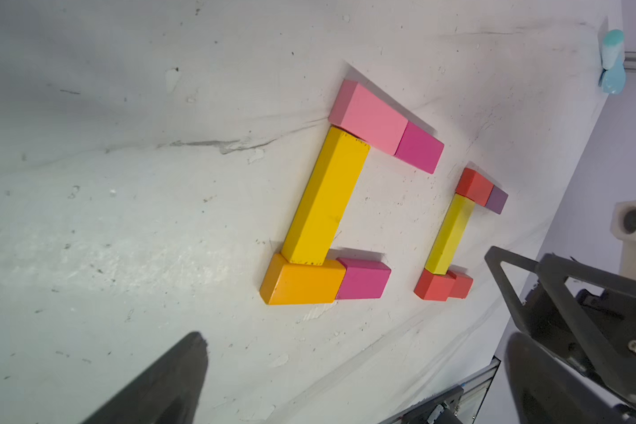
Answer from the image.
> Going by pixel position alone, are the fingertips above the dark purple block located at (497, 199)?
No.
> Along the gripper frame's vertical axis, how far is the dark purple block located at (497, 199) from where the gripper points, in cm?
Move the gripper 11.5cm down.
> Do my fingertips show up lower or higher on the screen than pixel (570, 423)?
The fingertips are higher in the camera image.
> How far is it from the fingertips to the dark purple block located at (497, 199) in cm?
35.5cm, roughly.
